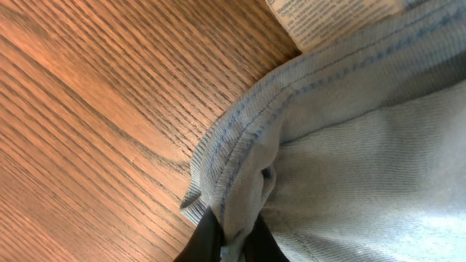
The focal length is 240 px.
For the next grasp on the tan label, shift left or shift right?
Answer: Right.
how far is the tan label in front of gripper along the direction its pointing
Answer: 0.7 centimeters.
How big a vertical shift, in the gripper's own frame, aims the gripper at the tan label?
Answer: Up 7.1 centimeters.
